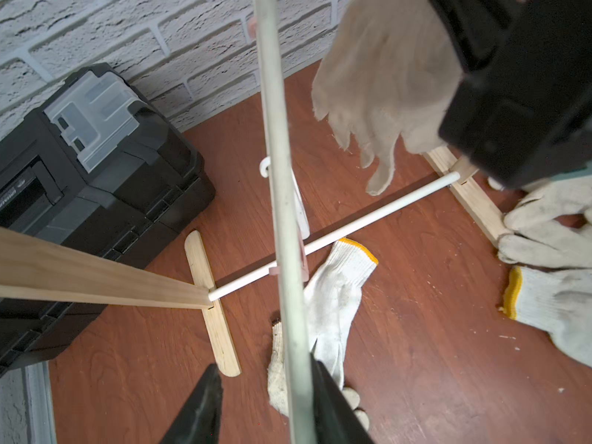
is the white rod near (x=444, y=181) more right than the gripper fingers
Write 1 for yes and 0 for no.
1
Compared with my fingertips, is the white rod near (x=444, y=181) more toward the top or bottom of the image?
top
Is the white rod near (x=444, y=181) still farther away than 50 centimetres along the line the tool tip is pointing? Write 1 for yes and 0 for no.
0
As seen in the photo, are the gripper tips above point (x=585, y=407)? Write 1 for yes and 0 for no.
1
